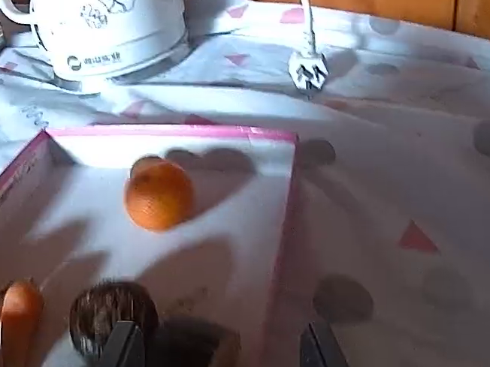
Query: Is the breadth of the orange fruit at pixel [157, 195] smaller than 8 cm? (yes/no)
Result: yes
